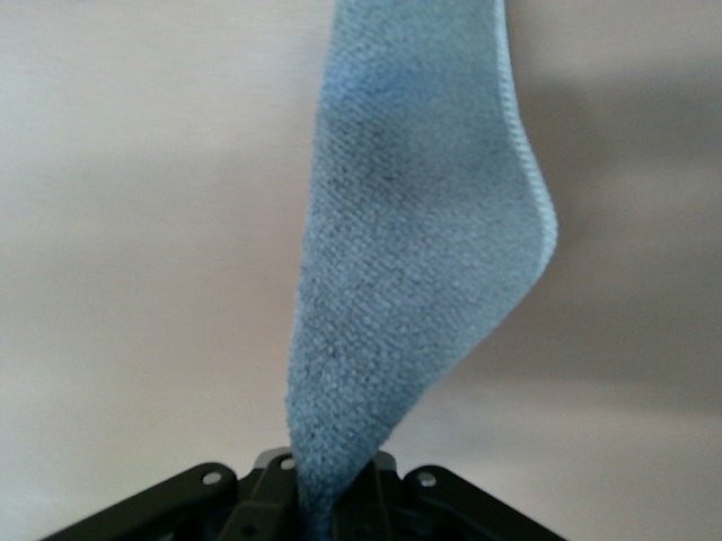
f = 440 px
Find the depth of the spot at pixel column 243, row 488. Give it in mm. roughly 113 mm
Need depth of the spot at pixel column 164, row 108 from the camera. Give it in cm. roughly 19.3 cm
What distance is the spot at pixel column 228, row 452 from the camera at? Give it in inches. roughly 11.5 in
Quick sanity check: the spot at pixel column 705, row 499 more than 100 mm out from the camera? yes
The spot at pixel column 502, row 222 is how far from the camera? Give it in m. roughly 0.154 m
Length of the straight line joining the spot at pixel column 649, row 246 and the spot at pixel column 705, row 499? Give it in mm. roughly 141 mm
